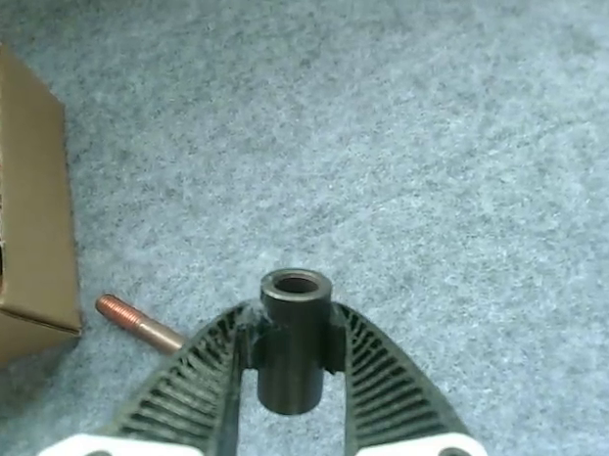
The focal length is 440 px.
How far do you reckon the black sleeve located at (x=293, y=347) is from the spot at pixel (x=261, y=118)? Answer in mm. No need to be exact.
I'd say 156 millimeters.
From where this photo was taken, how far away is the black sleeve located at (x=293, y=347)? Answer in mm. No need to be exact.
113 millimeters.
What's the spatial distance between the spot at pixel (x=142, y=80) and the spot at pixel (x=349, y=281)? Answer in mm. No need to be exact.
It's about 177 millimeters.
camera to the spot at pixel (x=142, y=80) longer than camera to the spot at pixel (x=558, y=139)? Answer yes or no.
yes
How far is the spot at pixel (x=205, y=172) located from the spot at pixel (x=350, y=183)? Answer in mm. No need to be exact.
Around 77 millimeters.
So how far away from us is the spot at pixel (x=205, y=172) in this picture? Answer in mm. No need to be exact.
It's about 233 millimeters away.
